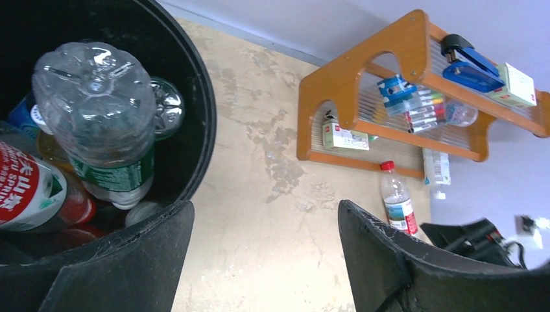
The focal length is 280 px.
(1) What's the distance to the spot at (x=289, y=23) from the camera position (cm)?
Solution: 56.8 cm.
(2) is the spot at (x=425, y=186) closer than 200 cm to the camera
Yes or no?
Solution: Yes.
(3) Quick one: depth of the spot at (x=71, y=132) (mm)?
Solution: 156 mm.
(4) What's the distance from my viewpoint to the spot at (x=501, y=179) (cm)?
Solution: 74.2 cm.
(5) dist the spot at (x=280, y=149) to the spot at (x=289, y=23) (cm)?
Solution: 25.9 cm.
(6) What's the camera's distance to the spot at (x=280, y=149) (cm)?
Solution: 60.6 cm.
